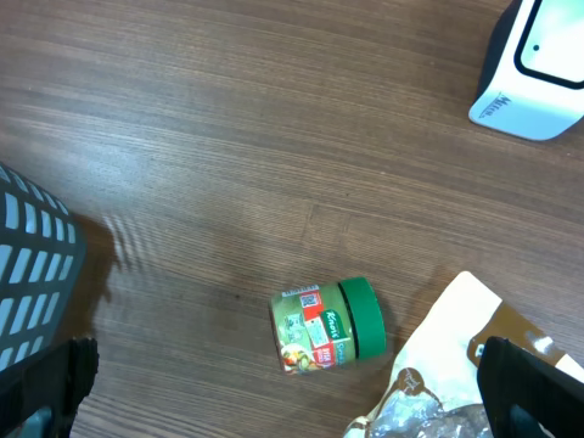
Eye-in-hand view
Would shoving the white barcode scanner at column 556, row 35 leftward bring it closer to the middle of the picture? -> Yes
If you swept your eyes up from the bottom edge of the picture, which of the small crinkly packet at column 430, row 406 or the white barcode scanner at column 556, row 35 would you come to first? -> The small crinkly packet
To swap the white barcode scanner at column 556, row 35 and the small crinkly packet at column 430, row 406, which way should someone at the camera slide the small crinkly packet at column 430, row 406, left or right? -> Right
